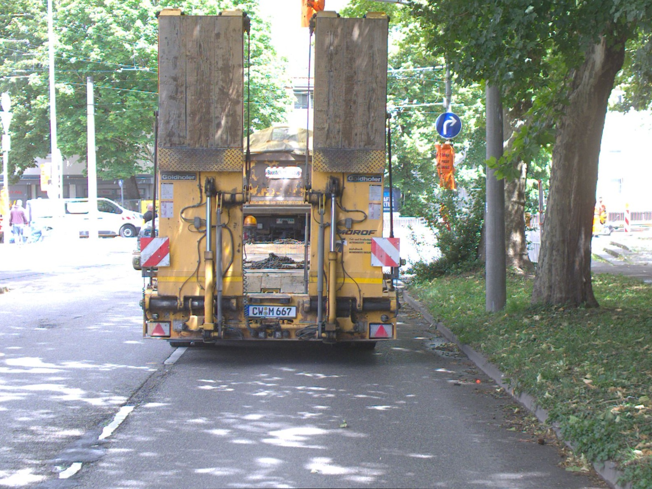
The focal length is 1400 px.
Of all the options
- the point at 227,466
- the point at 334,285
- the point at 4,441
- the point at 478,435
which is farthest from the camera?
the point at 334,285

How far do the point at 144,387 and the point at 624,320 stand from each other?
5795 mm

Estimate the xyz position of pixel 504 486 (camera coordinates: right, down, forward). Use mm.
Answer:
(1021, 1374, 7999)

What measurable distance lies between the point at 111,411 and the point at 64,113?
2064 inches

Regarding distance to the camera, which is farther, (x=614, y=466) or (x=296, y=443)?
(x=296, y=443)

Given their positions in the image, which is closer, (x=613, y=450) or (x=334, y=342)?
(x=613, y=450)

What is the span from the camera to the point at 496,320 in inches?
659

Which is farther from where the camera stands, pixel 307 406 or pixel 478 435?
pixel 307 406

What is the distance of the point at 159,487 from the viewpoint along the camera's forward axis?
7.86 metres

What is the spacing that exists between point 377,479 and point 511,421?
250 cm

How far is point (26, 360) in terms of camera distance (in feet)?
46.9

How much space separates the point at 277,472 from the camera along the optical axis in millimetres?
8390

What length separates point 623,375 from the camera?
11337 millimetres

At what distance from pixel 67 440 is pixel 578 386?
12.3ft

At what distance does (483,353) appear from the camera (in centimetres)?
1466

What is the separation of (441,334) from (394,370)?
4.27 meters

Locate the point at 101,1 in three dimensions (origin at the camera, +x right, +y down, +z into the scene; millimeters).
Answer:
(-9490, -10216, 58969)

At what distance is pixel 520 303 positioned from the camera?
777 inches

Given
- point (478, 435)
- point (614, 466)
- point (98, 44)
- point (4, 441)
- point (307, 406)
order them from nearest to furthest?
1. point (614, 466)
2. point (4, 441)
3. point (478, 435)
4. point (307, 406)
5. point (98, 44)

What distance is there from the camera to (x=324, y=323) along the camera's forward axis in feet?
44.7

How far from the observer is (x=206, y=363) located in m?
14.2

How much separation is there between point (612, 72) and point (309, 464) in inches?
315

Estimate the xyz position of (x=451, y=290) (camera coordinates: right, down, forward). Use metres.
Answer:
(2.06, 0.75, 22.88)
